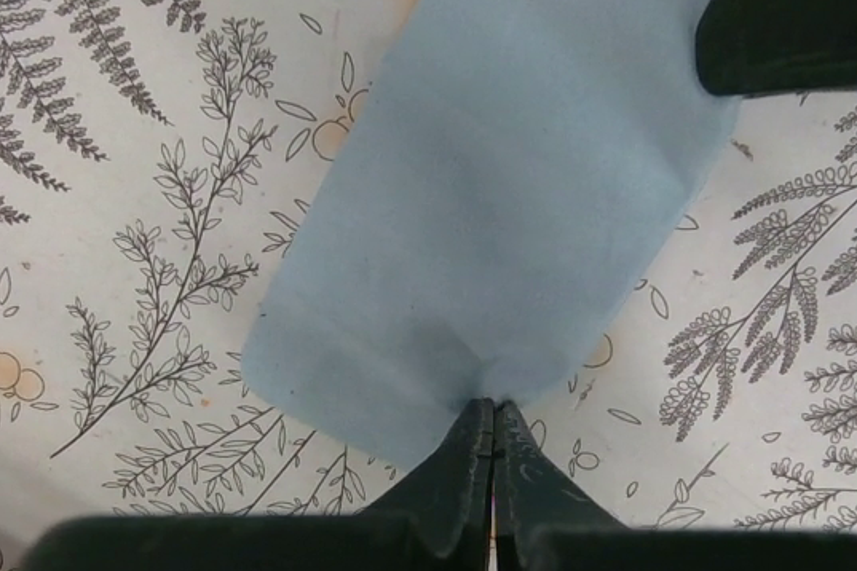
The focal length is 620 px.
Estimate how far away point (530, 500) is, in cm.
8.6
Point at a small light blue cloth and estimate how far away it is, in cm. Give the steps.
Location: (538, 137)
Edges: (361, 116), (643, 268)
Span in the image = √((643 − 361)² + (268 − 116)²) = 320 px
Physical span ≈ 7.3 cm
Distance from the camera = focal length × physical span / span in the image = 620 × 7.3 / 320 = 14.1 cm
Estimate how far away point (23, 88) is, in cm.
14.3
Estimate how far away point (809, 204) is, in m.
0.140
